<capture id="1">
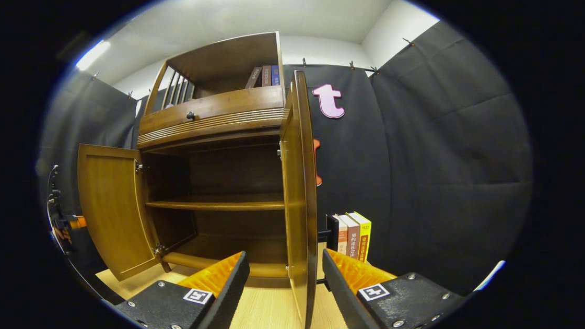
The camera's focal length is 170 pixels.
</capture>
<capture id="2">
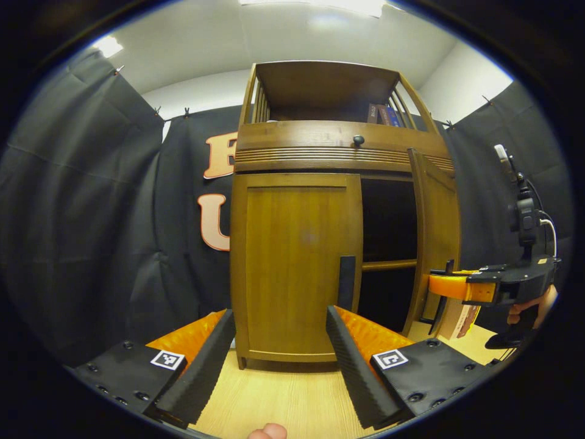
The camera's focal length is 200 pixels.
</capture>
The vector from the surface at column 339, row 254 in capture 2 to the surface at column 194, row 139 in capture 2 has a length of 1.109 metres.
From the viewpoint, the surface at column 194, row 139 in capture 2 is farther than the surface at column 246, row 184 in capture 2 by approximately 0.577 metres.
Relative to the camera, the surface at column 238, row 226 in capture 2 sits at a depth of 0.398 metres.
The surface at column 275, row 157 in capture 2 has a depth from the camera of 0.415 metres.
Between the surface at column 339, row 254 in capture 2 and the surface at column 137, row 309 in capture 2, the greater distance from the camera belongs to the surface at column 137, row 309 in capture 2.
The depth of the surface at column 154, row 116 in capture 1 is 0.459 metres.
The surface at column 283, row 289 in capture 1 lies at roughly 0.466 metres from the camera.
